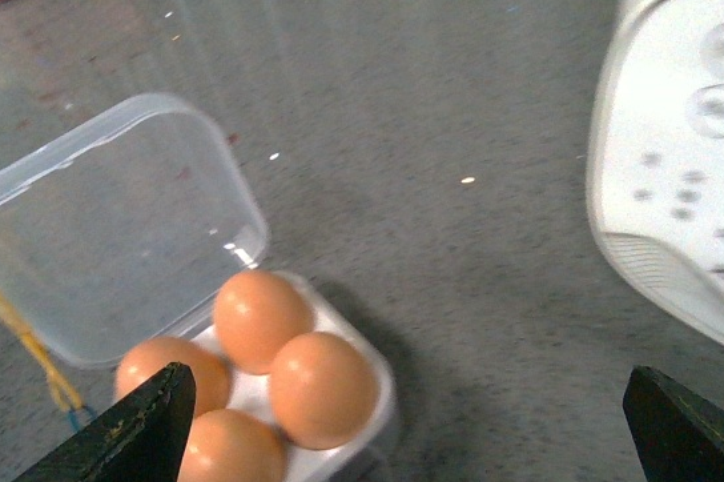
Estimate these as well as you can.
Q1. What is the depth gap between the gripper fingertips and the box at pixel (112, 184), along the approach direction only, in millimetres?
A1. roughly 105 mm

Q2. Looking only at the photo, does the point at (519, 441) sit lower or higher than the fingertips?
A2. lower

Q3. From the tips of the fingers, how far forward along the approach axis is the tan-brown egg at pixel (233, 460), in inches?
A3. roughly 1.8 in

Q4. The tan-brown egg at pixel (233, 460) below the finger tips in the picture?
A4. yes

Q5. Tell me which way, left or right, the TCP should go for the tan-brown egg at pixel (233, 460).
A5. left

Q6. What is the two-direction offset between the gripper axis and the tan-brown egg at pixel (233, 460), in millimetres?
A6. left: 50 mm and down: 79 mm

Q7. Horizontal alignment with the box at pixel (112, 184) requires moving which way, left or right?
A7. left

